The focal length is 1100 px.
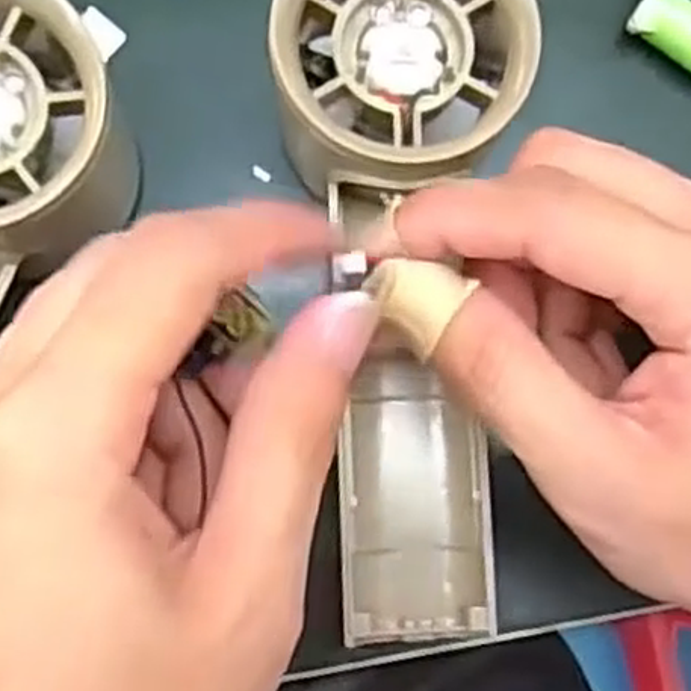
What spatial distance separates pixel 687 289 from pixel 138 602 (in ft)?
0.365

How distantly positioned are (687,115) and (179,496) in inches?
7.11

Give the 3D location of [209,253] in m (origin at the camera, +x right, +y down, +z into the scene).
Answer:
(-0.023, -0.016, 0.193)

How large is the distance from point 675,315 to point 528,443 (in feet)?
0.123

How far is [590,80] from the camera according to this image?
0.996ft

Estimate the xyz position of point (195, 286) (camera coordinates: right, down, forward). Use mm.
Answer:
(-25, -10, 191)

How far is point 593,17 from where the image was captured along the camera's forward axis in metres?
0.299

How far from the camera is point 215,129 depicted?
0.289m

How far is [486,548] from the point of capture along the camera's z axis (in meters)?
0.243

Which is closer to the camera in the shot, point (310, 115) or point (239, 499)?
point (239, 499)

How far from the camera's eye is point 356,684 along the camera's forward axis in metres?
0.451

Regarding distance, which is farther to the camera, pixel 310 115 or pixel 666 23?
pixel 666 23

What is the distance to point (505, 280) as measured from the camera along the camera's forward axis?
234mm

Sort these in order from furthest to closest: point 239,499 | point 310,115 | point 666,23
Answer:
1. point 666,23
2. point 310,115
3. point 239,499

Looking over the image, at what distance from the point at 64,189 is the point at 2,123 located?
0.080 feet

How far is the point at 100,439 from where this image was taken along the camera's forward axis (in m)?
0.177

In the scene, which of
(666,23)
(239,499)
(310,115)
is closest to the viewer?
(239,499)

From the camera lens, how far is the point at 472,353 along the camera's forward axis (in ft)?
0.703

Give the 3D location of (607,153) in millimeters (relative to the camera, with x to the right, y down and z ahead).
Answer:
(54, -39, 224)

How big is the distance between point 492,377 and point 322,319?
0.118 ft

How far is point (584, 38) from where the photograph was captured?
0.301 metres

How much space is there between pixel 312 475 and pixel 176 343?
35mm
